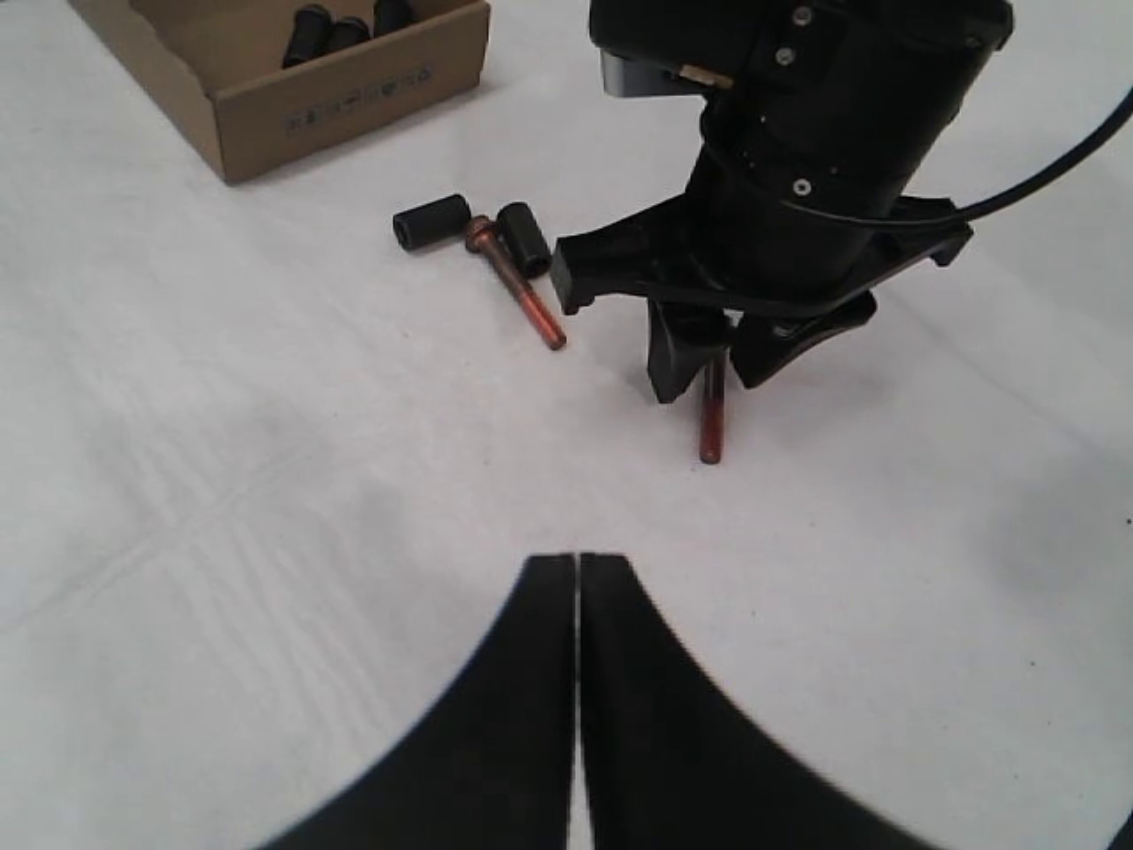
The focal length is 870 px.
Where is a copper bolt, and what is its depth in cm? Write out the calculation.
Location: (482, 238)
Endpoints: (471, 221), (553, 349)
Size in the image = √((553 - 471)² + (349 - 221)²) = 152 px
Actual size ≈ 7.2 cm
Depth = focal length · actual size / size in the image = 870 · 7.2 / 152 = 41.2 cm
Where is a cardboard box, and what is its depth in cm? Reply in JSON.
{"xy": [206, 57], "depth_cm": 43.6}
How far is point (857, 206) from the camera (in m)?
0.265
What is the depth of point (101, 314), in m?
0.359
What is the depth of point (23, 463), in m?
0.331
